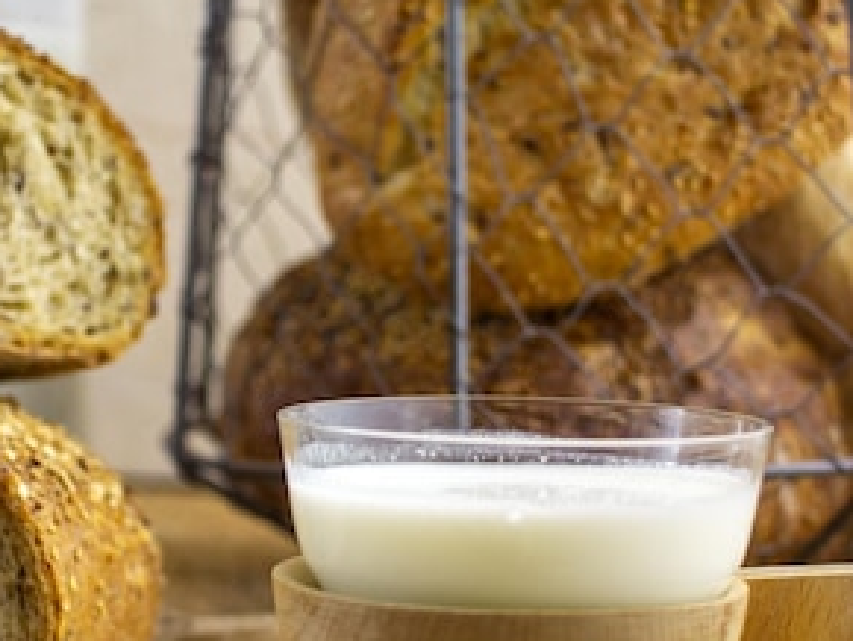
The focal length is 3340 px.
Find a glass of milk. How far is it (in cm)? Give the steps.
Pixel: (522, 501)
Edge pixels: (292, 495), (757, 501)
Apparent size = √((757 − 292)² + (501 − 495)²) = 465 px
Physical size ≈ 8.4 cm
Depth = focal length × physical size ÷ apparent size = 3340 × 8.4 ÷ 465 = 60.3 cm
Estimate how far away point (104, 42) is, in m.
1.118
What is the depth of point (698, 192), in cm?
77.4
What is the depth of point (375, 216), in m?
0.801
